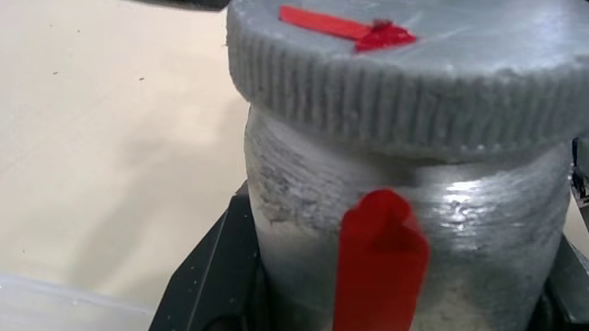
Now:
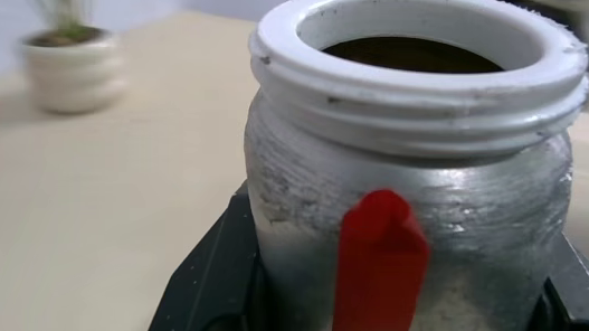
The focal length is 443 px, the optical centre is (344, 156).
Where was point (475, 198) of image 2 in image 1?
moved
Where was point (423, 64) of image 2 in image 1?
moved
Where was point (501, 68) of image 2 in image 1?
moved
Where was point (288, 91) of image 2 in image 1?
moved
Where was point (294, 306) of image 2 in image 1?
on the gripper
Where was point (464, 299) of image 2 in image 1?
on the gripper
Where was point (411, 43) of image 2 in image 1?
moved
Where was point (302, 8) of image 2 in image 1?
moved
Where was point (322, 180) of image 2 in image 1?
moved
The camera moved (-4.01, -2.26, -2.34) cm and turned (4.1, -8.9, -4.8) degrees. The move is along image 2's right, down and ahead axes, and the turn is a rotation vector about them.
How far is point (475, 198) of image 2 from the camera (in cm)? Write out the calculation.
Match in image 1: it moved, so can't triangulate
Depth ≈ 5.4 cm
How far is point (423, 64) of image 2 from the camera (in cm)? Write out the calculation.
Match in image 1: it moved, so can't triangulate
Depth ≈ 7.0 cm
